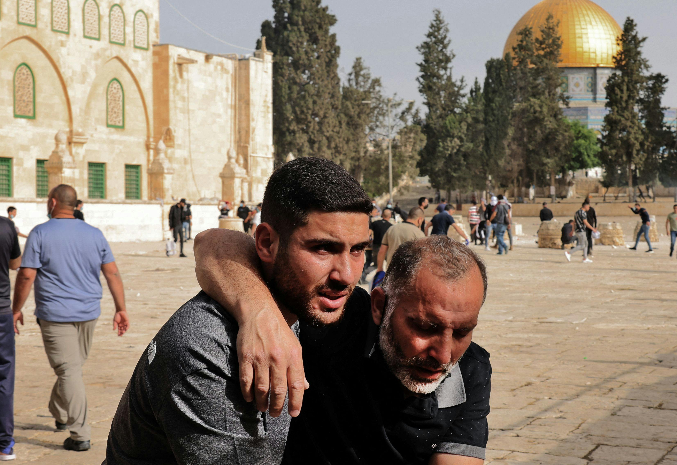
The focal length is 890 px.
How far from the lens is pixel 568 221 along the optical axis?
94.9ft

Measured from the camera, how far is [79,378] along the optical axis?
5.94m

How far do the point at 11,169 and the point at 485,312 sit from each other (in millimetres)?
27001

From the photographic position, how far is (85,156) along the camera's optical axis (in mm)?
37950

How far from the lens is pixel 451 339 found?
6.10 feet

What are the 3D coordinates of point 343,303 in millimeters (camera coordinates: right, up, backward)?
(10, -140, -1750)

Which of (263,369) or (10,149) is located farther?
(10,149)

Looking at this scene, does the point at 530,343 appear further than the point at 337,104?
No

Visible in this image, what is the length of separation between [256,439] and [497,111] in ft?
169

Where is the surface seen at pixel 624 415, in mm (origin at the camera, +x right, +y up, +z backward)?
(2211, -1410, -6762)

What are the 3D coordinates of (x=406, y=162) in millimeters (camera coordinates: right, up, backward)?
(4817, 4968, -63412)

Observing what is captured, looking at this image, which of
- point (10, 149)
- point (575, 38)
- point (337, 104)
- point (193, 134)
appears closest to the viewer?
point (10, 149)

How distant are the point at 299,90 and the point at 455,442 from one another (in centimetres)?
4939

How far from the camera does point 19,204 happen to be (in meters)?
29.6

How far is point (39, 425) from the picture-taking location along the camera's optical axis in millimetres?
6548

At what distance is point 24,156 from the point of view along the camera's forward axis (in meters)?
35.6

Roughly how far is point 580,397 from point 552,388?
1.38 feet

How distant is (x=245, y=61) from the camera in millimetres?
44510

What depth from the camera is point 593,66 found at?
73922 mm

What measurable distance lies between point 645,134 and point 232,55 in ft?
73.7

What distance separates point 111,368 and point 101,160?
31.1 meters

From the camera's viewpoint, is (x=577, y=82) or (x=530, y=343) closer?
(x=530, y=343)

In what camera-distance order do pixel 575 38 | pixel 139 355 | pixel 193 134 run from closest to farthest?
pixel 139 355, pixel 193 134, pixel 575 38
